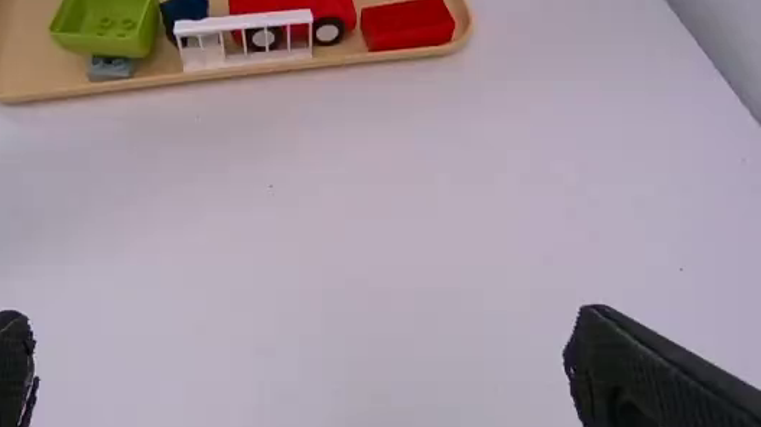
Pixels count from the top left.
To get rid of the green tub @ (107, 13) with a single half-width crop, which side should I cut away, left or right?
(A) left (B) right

A

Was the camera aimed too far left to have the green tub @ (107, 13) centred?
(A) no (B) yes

A

